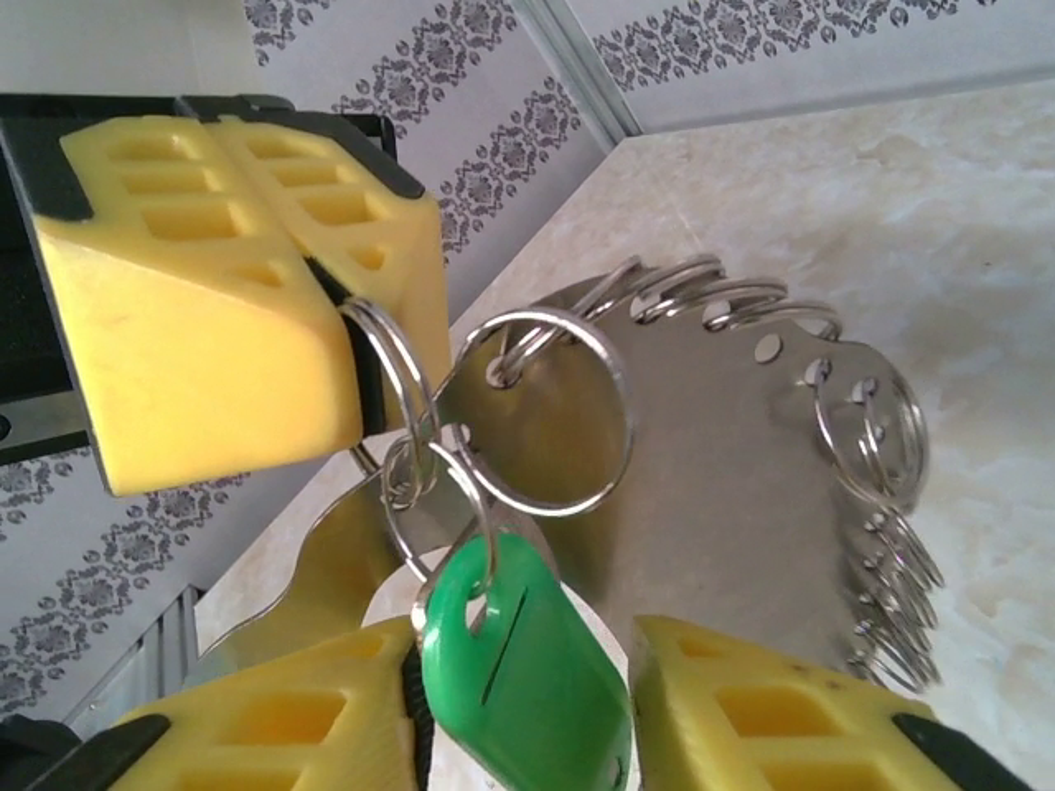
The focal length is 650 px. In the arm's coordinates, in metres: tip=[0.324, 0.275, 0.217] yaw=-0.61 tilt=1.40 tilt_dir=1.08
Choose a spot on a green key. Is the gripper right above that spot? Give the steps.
Green key: at (525, 676)
Going straight down, the gripper lands at: (532, 647)
Gap right in the picture ≈ 0.006 m
Gap up in the picture ≈ -0.010 m
Picture right, in the arm's axes = (cos(yaw), sin(yaw)) = (cos(-0.61), sin(-0.61)) = (0.820, -0.573)
Picture up, in the arm's axes = (-sin(yaw), cos(yaw)) = (0.573, 0.820)
Move = gap right · picture right + gap up · picture up = 0.006 · (0.820, -0.573) + (-0.010) · (0.573, 0.820) = (-0.001, -0.012) m
Target = tip + move = (0.324, 0.275) + (-0.001, -0.012) = (0.323, 0.263) m
Distance to move = √((-0.001)² + (-0.012)²) = 0.012 m
Lined up (within 0.02 m)? 0.012 < 0.02, so yes
